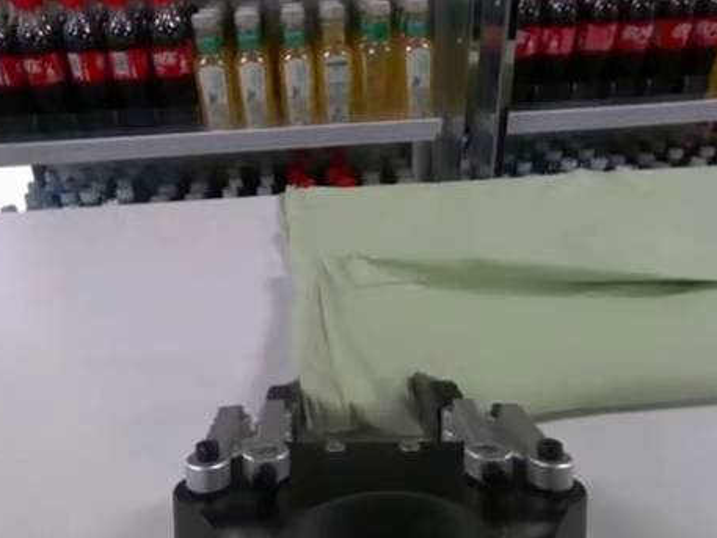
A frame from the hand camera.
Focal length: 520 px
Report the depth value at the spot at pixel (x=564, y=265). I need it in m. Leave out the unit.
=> 0.324
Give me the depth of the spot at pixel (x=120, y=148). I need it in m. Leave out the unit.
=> 0.885
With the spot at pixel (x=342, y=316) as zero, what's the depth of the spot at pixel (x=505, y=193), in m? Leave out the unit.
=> 0.132
